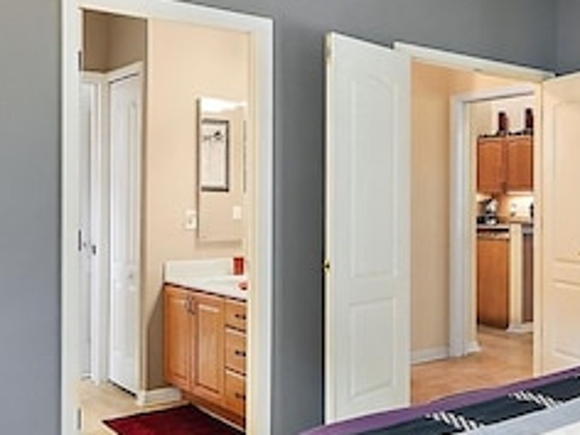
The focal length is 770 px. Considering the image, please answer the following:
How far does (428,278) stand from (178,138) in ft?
7.33

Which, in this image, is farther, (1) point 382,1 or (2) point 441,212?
(2) point 441,212

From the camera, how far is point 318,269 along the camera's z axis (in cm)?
405

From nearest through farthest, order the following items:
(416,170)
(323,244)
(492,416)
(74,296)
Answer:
(492,416) < (74,296) < (323,244) < (416,170)

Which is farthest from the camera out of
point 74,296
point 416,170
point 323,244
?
point 416,170

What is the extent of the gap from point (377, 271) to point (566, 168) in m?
1.58

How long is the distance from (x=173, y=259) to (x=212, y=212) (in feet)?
1.25

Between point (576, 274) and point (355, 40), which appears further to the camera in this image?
point (576, 274)

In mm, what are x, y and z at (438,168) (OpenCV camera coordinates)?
(1211, -398, 6103)

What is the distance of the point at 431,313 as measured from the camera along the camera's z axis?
240 inches

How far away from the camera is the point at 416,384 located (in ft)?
17.5

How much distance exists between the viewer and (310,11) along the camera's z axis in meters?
3.99

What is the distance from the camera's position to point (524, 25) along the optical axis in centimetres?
484

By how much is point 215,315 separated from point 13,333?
1.35 m

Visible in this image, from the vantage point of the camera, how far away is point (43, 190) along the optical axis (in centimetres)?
337

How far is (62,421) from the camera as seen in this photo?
344 cm

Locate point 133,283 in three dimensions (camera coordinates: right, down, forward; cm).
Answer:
(-93, 41, 524)

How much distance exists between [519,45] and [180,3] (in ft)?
7.61

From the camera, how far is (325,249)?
3957 millimetres

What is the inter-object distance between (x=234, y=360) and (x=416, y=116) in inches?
101

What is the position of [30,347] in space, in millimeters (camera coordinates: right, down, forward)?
(-975, 503, 3382)

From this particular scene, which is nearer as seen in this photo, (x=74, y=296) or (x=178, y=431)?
(x=74, y=296)

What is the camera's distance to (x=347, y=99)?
388cm
